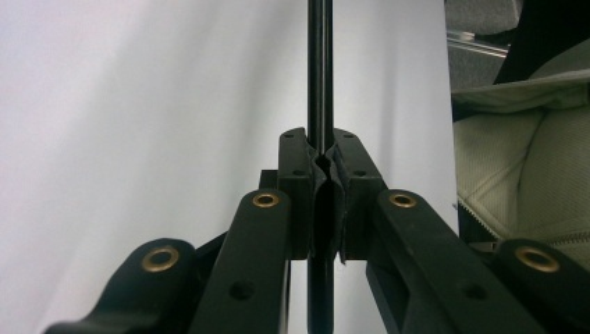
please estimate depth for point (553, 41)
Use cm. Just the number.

31.8

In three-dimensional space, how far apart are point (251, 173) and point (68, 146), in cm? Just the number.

11.1

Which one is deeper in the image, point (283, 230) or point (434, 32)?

point (434, 32)

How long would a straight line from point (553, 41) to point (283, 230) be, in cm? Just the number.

40.3

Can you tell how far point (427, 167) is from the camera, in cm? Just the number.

18.8

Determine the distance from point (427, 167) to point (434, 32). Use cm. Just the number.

12.9

